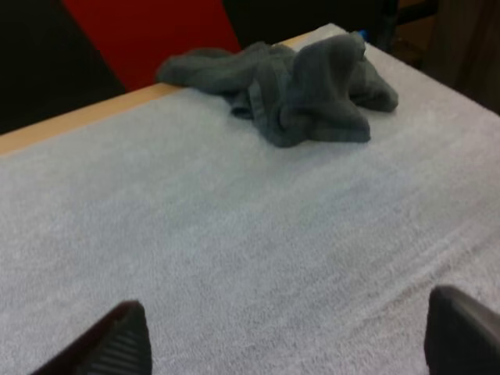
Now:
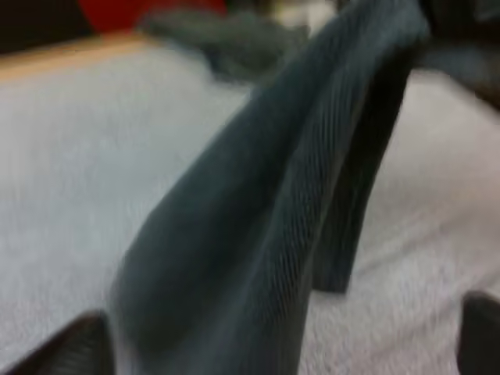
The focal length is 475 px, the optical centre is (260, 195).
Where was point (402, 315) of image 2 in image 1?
hidden
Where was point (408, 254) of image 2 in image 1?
hidden
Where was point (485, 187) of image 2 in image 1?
out of view
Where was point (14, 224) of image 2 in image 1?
[63, 299]
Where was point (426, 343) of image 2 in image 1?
out of view
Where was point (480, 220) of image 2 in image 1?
out of view
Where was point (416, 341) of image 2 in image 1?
out of view
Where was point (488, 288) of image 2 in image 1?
out of view
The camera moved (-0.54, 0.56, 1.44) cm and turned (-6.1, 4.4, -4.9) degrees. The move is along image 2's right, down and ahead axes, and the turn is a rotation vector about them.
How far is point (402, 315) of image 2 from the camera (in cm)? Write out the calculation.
Same point in image 1: hidden, so can't triangulate
Depth by eye: about 37.1 cm
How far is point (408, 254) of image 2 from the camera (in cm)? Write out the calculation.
Same point in image 1: hidden, so can't triangulate
Depth by eye: about 40.2 cm
